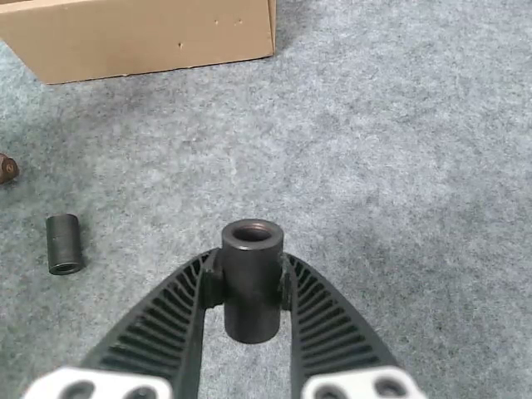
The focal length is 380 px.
Distance from the box at column 142, row 37 to the sleeve at column 63, row 243? -> 14.7 cm
How long is the sleeve physically? -> 3.6 cm
Which has the larger distance to the camera, the box or the sleeve? -> the box
